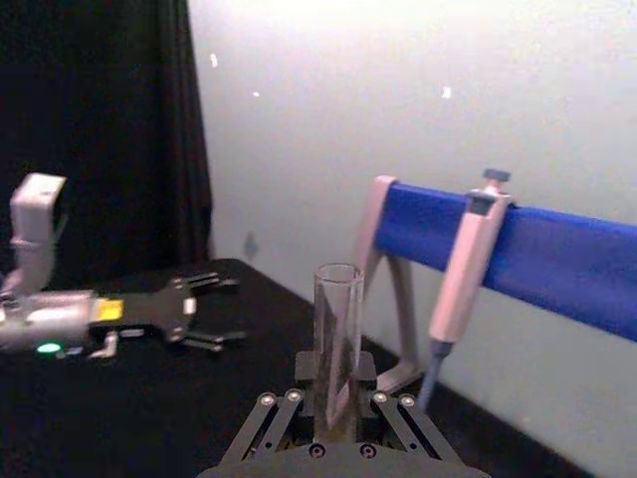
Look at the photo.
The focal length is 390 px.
For this photo, is point column 534, row 265 or point column 270, row 119 closer to the camera?
point column 534, row 265

which is nearer, point column 374, row 331 or point column 458, row 301
point column 458, row 301

How far from the camera would you say point column 541, row 118 is?
369 mm

i need the depth for point column 177, row 253
1041 mm

What's the distance to point column 44, row 332 from the camera position?
360 mm

How far do you reckon point column 541, row 118 is from point column 534, row 265?
171 mm

